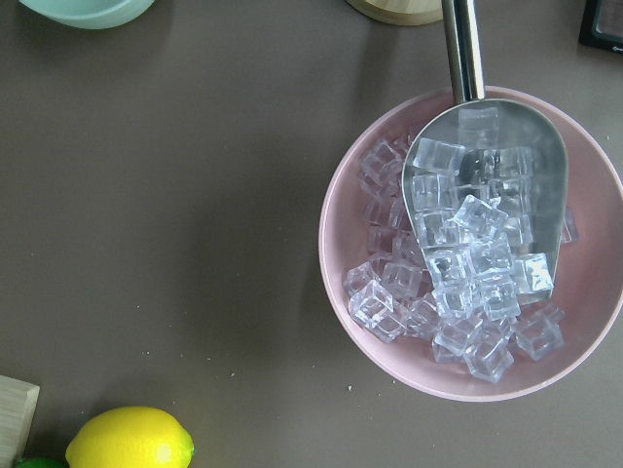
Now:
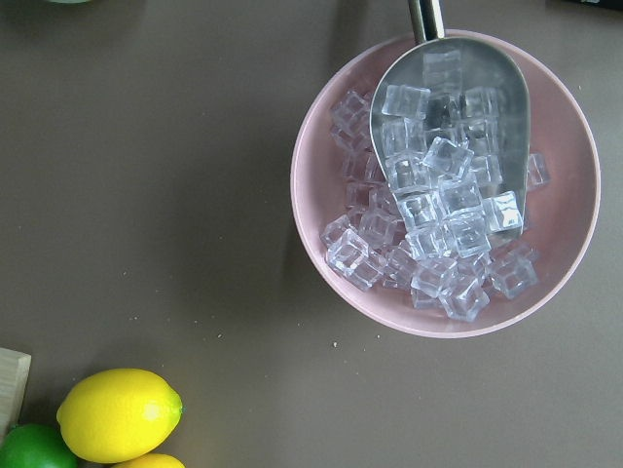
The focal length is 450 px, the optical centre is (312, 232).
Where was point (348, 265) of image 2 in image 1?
[370, 316]
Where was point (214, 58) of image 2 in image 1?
[239, 90]
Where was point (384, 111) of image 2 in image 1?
[415, 163]
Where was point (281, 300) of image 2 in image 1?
[297, 341]
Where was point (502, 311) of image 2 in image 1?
[527, 373]
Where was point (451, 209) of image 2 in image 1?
[480, 268]
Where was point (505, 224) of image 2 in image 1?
[535, 288]
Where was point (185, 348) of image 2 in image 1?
[197, 385]
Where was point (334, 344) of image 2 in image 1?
[349, 388]
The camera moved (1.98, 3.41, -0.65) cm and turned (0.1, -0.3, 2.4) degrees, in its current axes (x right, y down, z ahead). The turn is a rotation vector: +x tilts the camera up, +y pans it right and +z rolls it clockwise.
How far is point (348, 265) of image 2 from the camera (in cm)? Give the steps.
In image 1: (370, 316)
Lens distortion: small
Corrected for the turn = (370, 316) rotated by (-0.1, 0.3, -2.4) degrees = (376, 314)
Shift in y = 314 − 265 = 49 px
Pixels from centre = 314 − 232 = 82 px
Depth = (focal length × move down − pixels from centre × move ahead) / shift = (450 × 3.41 − 82 × (-0.65)) / 49 = (1534.5 − (-53.3)) / 49 = 1587.8 / 49 = 32.4 cm
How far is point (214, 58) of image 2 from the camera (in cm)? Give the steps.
In image 1: (239, 90)
Lens distortion: small
Corrected for the turn = (239, 90) rotated by (-0.1, 0.3, -2.4) degrees = (236, 94)
Shift in y = 94 − 58 = 36 px
Pixels from centre = 94 − 232 = -138 px
Depth = (focal length × move down − pixels from centre × move ahead) / shift = (450 × 3.41 − (-138) × (-0.65)) / 36 = (1534.5 − 89.7) / 36 = 1444.8 / 36 = 40.1 cm
